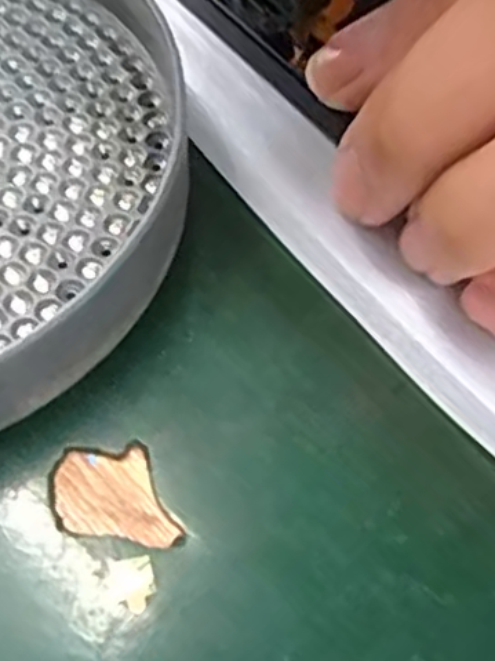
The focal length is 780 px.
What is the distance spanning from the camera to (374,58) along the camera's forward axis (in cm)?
14.7

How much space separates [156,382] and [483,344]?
55mm

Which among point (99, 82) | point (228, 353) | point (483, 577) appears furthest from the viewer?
point (99, 82)

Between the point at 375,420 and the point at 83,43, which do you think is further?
the point at 83,43

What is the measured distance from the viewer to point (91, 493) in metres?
0.12

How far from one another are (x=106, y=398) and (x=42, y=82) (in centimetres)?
6.5

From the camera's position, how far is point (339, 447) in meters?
0.12

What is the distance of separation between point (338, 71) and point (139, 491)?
0.08 metres

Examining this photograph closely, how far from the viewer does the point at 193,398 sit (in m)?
0.13

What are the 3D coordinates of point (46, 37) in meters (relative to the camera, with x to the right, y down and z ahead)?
(-0.039, -0.054, 0.163)

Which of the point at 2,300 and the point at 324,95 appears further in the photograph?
the point at 324,95

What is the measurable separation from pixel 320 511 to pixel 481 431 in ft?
0.10

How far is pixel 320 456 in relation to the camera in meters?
0.12

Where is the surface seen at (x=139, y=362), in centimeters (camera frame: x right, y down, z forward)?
(-1.8, 0.6, 13.2)

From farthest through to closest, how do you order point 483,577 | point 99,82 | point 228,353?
point 99,82
point 228,353
point 483,577

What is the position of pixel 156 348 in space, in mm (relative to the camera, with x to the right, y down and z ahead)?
(-15, 4, 134)

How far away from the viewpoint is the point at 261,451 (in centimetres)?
12.2

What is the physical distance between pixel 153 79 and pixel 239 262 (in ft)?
0.13

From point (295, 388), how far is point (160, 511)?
30mm

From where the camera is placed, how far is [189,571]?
11.2cm

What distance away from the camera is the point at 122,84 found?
0.512ft

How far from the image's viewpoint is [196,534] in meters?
0.12

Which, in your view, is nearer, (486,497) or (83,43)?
(486,497)
